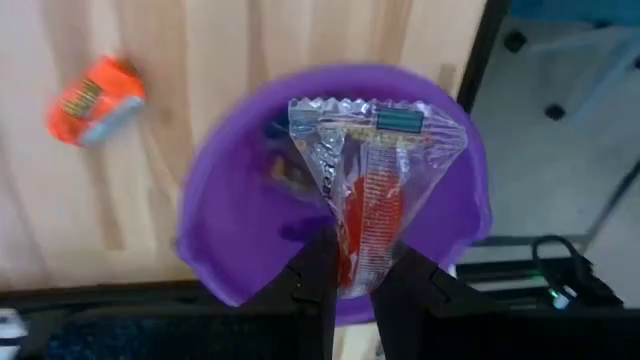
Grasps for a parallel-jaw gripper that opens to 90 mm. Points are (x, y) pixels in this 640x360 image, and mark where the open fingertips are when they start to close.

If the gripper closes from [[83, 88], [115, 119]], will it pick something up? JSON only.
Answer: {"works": false, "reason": "too_narrow"}

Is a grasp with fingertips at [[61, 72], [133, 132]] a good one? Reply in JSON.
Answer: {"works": true}

